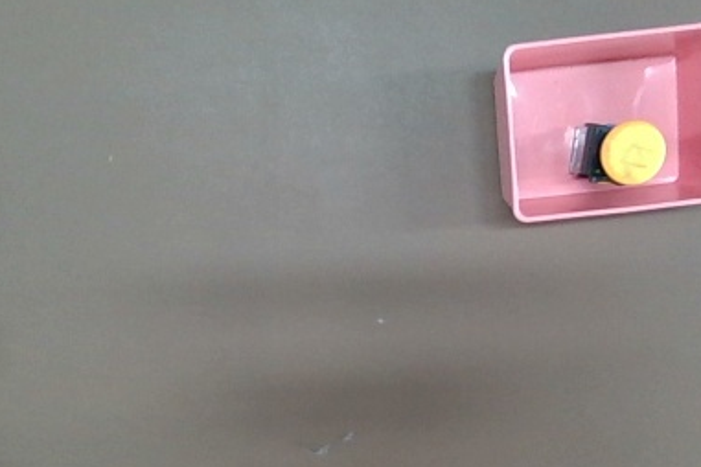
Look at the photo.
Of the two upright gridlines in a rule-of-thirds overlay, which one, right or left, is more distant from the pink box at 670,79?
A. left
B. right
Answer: A. left
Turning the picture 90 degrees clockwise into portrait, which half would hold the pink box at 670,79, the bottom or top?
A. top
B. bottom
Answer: B. bottom
